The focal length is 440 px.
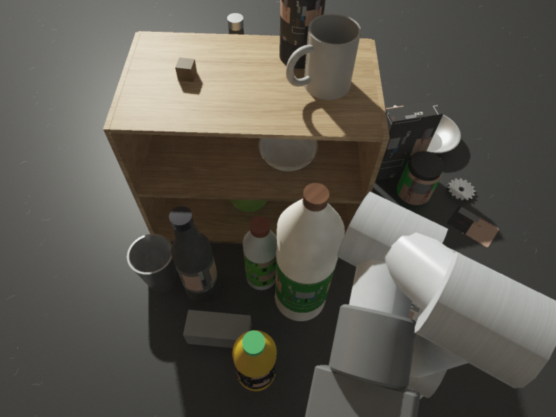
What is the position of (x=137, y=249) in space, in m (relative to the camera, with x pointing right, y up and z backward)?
(-0.231, -0.068, -0.717)

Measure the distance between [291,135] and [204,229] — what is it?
32.9 centimetres

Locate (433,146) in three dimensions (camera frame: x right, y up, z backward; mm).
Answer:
(340, 136, -956)

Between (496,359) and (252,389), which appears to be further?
(252,389)

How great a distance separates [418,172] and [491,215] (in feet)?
0.640

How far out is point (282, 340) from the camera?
0.719m

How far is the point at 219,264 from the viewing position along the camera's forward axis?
794 millimetres

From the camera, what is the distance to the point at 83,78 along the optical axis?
106.3cm

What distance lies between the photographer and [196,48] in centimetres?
66.4

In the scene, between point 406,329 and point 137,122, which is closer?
point 406,329

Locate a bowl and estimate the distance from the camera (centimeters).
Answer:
(288, 153), 73.7 centimeters

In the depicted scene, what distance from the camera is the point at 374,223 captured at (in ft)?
1.343

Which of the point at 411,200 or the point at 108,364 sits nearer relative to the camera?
the point at 108,364

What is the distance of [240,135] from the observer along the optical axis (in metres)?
0.572

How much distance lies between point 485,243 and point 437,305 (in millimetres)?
570

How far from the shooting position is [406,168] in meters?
0.828

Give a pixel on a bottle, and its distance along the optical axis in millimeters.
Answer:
(260, 254), 661 millimeters

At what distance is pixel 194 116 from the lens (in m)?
0.585

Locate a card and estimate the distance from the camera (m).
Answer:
[472,226], 0.848 m

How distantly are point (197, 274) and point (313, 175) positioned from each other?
24.4cm
